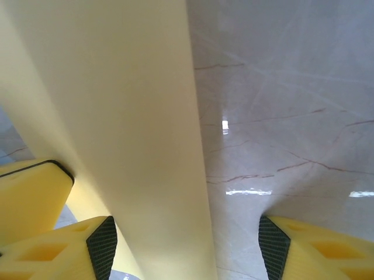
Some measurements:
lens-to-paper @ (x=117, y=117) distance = 79 mm
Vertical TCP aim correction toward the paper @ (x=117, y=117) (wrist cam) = Up
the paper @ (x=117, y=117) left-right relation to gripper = Left
